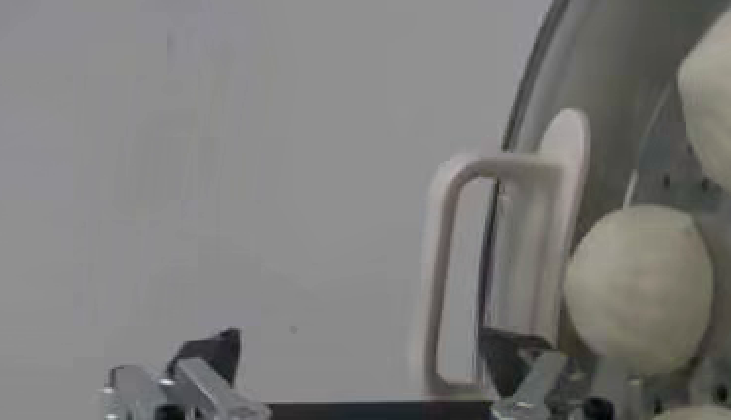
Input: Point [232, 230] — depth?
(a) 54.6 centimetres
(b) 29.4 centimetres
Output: (a) 54.6 centimetres
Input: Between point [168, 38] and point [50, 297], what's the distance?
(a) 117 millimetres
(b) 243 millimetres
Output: (b) 243 millimetres
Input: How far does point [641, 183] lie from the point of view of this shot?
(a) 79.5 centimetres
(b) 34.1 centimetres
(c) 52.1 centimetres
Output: (b) 34.1 centimetres
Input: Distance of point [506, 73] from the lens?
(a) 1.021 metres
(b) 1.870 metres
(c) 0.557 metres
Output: (c) 0.557 metres
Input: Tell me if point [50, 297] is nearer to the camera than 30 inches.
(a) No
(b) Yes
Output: (b) Yes
